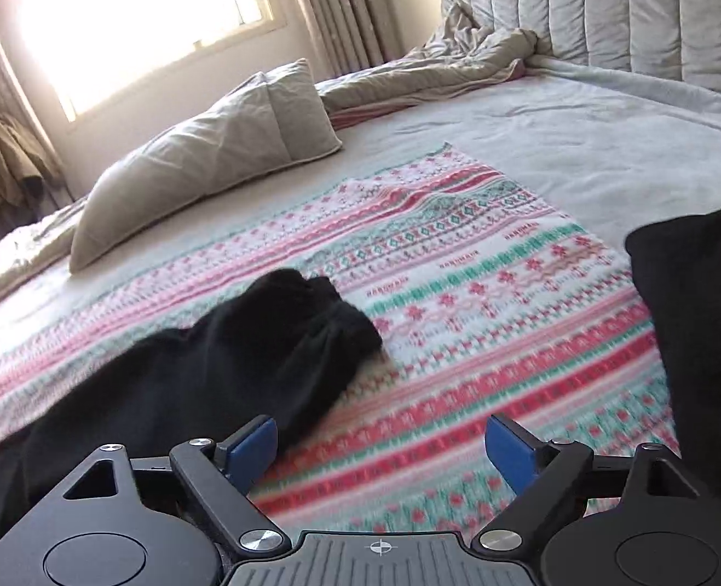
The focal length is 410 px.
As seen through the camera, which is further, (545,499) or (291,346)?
(291,346)

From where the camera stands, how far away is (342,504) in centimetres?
20.8

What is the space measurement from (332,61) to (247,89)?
57.24 inches

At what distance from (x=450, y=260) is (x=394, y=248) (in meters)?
0.06

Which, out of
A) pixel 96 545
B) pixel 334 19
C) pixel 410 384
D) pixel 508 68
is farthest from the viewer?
pixel 334 19

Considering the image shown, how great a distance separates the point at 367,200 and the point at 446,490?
0.40 m

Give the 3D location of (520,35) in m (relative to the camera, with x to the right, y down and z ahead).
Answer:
(0.417, -0.709, 0.886)

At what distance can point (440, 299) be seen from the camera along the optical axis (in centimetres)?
32.7

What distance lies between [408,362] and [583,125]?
1.773 ft

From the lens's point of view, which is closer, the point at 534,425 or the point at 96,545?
the point at 96,545

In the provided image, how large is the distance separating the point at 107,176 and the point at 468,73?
0.92 meters

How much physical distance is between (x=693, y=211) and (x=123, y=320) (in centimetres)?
69.4

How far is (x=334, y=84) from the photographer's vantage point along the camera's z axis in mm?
979

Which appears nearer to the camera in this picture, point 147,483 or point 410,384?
point 147,483

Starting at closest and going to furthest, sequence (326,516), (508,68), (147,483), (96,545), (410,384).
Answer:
(96,545), (147,483), (326,516), (410,384), (508,68)

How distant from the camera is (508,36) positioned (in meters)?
0.90

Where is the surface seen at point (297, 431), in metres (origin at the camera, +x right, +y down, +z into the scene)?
(-0.042, 0.090, 0.254)

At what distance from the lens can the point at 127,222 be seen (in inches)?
29.84

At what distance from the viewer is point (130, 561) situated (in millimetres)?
44

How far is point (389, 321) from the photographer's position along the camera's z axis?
0.32m

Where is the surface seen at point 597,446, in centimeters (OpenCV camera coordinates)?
(12.9, 8.3, 18.5)

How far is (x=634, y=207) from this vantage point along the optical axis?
350mm

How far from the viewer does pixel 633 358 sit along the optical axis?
0.22 metres
